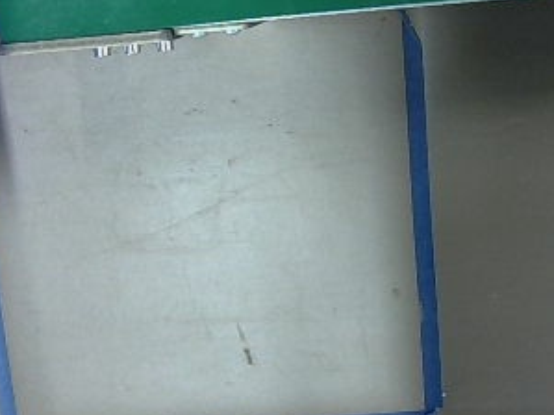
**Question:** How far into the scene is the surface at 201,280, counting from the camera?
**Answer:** around 48.1 cm

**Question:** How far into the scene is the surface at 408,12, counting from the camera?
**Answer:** around 43.0 cm

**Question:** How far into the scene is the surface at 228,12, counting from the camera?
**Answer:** around 37.0 cm

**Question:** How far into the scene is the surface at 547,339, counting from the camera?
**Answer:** around 47.0 cm

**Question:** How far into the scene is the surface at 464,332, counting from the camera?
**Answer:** around 47.4 cm

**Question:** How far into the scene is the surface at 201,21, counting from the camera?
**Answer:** around 37.2 cm

